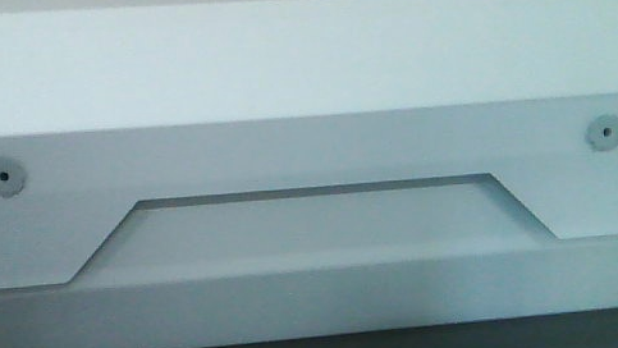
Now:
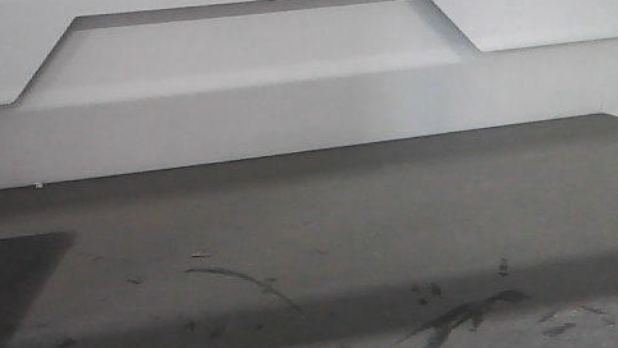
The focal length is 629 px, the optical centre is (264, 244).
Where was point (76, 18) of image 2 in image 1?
[138, 202]
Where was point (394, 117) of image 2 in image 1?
[463, 301]
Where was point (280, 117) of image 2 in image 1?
[341, 298]
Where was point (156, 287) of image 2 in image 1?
out of view
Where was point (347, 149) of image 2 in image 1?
[412, 334]
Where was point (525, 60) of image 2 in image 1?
[605, 247]
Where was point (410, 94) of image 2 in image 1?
[480, 278]
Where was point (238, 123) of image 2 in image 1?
[296, 304]
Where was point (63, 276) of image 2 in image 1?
out of view
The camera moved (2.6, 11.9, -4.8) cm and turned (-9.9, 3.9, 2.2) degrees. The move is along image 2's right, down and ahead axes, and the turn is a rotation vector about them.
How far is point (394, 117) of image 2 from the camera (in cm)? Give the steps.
Same point in image 1: (463, 301)
Lens distortion: small
Without the rotation = (463, 301) rotated by (9.9, -3.9, -2.2) degrees = (417, 185)
Shift in y = 185 - 117 = 68 px
Pixels from centre = 185 - 244 = -59 px
Depth = (focal length · move down - pixels from centre · move ahead) / shift = (629 · 11.9 - (-59) · (-4.8)) / 68 = (7485.1 - 283.2) / 68 = 7201.9 / 68 = 105.9 cm
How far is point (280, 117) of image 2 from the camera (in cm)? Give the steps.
Same point in image 1: (341, 298)
Lens distortion: small
Without the rotation = (341, 298) rotated by (9.9, -3.9, -2.2) degrees = (298, 187)
Shift in y = 187 - 117 = 70 px
Pixels from centre = 187 - 244 = -57 px
Depth = (focal length · move down - pixels from centre · move ahead) / shift = (629 · 11.9 - (-57) · (-4.8)) / 70 = (7485.1 - 273.6) / 70 = 7211.5 / 70 = 103.0 cm
